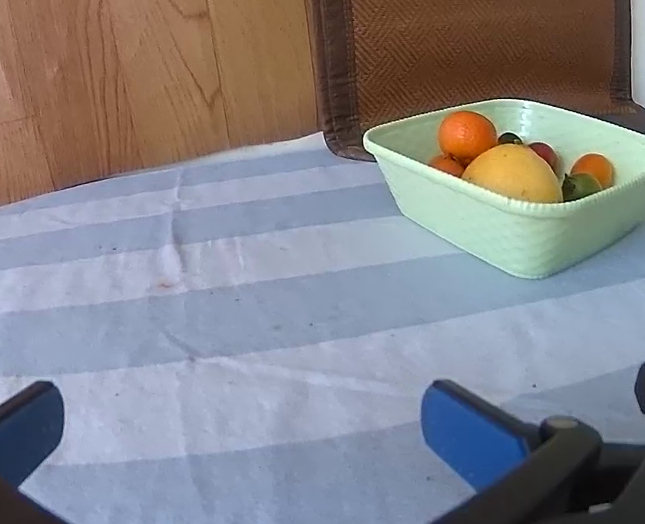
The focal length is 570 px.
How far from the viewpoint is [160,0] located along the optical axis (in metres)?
0.461

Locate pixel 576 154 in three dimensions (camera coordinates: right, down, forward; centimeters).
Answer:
(19.8, -8.1, 40.6)

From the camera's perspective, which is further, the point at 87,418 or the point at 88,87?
the point at 88,87

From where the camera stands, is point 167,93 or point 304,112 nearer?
point 167,93

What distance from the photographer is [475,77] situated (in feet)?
1.830

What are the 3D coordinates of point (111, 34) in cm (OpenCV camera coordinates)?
(-18.8, -20.9, 46.7)

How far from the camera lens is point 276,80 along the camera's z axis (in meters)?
0.524

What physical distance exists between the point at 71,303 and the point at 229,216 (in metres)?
0.137

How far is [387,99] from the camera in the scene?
21.77 inches

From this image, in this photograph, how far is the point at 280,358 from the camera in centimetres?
26.9

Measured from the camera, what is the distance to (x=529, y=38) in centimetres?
54.3

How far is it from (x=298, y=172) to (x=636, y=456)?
42.6cm

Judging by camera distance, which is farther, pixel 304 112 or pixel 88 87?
pixel 304 112

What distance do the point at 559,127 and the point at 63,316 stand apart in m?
0.381

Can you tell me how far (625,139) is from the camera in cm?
36.8

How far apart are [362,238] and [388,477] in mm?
185

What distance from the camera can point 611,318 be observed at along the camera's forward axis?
0.901 ft
